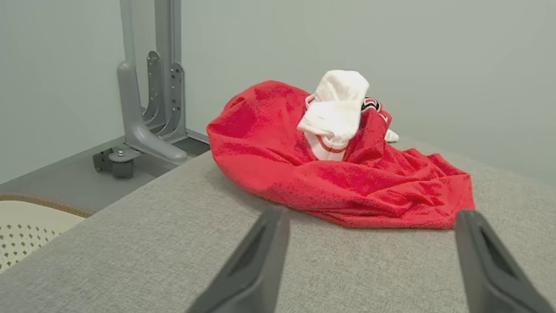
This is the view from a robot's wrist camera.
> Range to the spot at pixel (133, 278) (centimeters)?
27.7
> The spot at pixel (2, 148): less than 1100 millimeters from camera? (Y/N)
Y
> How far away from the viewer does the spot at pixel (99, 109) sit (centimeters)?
95.7
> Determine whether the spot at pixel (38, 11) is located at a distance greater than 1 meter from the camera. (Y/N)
N
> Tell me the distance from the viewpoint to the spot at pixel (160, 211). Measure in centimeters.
34.2
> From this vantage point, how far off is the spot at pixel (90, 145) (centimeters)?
96.1
